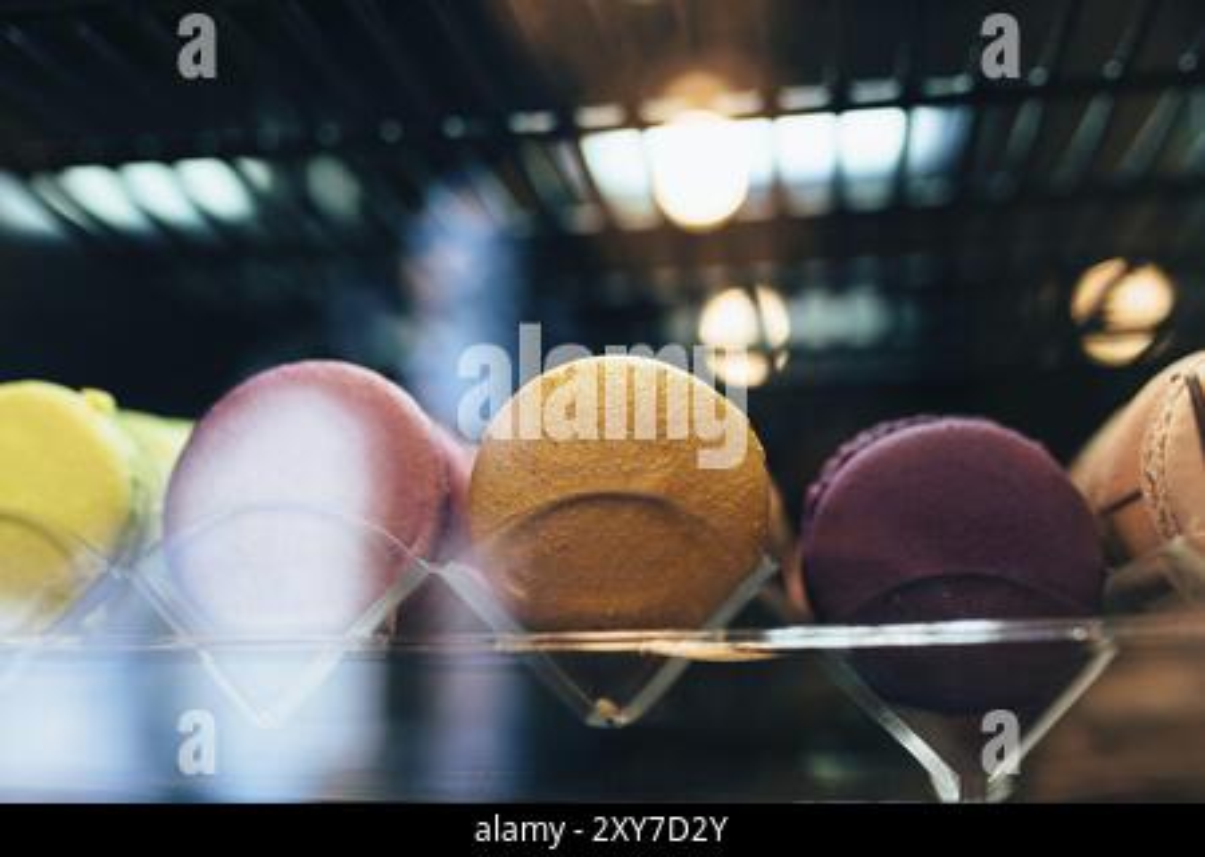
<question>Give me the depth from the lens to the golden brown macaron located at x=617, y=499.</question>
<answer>11.7 inches</answer>
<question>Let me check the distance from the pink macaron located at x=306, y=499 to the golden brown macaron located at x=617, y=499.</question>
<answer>1.9 inches</answer>
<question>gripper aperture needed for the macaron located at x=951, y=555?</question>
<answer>1.8 inches</answer>
